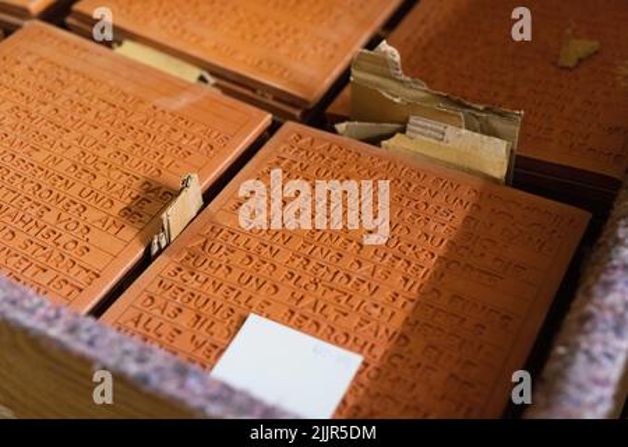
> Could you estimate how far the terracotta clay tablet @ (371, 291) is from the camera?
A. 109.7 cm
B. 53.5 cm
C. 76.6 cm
C.
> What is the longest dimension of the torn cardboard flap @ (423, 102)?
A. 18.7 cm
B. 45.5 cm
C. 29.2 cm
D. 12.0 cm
D.
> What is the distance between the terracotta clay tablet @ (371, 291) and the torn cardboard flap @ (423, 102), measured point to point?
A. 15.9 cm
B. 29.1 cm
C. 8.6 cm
A.
